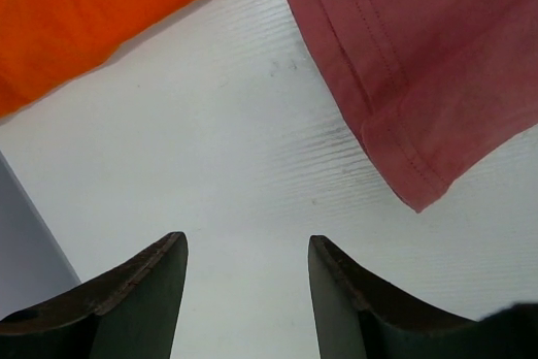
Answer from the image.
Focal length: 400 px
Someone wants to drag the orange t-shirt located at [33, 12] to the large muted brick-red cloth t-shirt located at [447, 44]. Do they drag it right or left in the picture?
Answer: right
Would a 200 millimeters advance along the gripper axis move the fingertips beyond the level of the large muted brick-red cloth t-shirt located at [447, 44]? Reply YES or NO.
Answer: YES
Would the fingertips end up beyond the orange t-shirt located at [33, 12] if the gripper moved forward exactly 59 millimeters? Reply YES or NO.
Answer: NO
